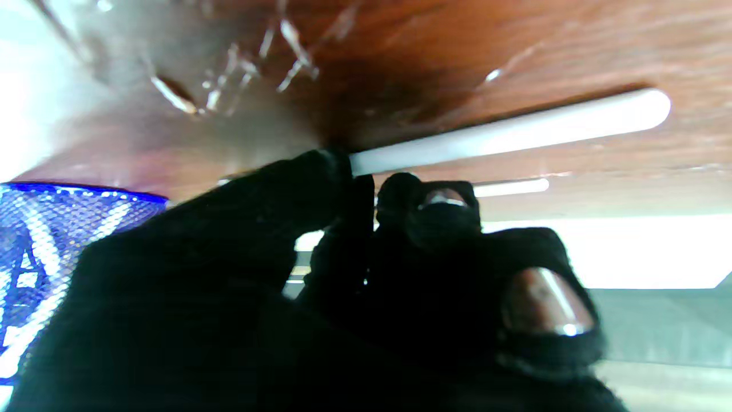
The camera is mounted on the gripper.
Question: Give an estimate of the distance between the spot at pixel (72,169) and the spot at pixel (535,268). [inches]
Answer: Somewhere around 7.1 inches.

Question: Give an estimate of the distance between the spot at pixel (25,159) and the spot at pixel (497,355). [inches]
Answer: Somewhere around 7.0 inches.

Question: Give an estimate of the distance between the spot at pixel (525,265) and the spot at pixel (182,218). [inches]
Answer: Somewhere around 2.9 inches.

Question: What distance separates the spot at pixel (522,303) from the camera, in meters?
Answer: I'd estimate 0.062 meters.

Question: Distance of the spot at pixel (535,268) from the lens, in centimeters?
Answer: Depth: 6.6 centimeters.

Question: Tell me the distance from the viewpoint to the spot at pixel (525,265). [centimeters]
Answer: Looks like 6.7 centimeters.

